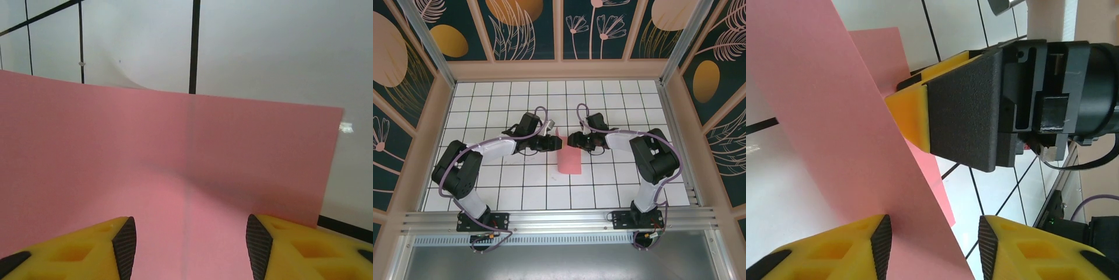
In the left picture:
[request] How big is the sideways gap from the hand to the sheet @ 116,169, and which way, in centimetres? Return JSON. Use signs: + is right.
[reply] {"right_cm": -4.7}
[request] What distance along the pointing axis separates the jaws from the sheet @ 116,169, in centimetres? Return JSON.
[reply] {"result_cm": 5.7}
